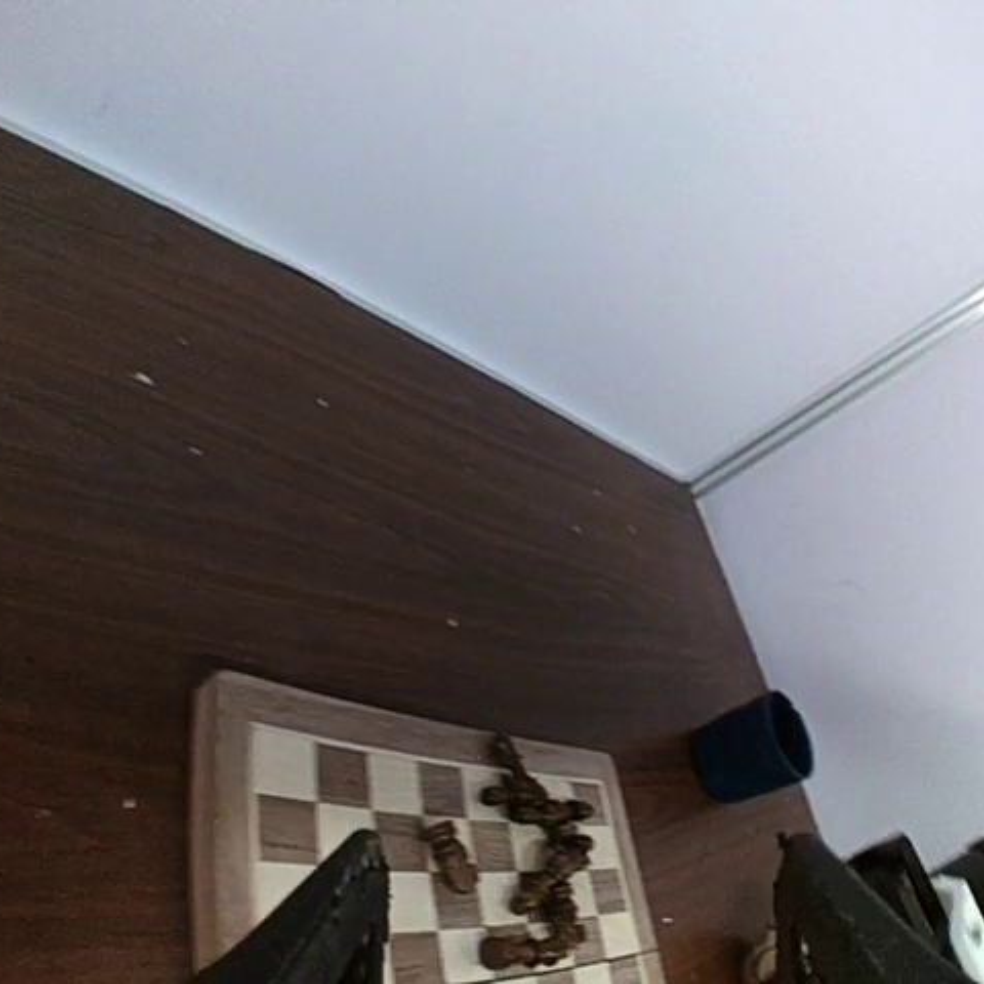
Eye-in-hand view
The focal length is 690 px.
### What lateral offset separates the cream-and-brown checkered wooden board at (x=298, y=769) from the gripper's fingertips? I need it in inches. Use a full sentence.
The sideways correction needed to align the end effector with the cream-and-brown checkered wooden board is 5.1 inches left.

### How much more must the gripper move forward for its fingers to be level with the cream-and-brown checkered wooden board? I need it in inches. Use a full sentence.
Moving straight along its axis, the tool tip reaches the level of the cream-and-brown checkered wooden board after 5.6 inches.

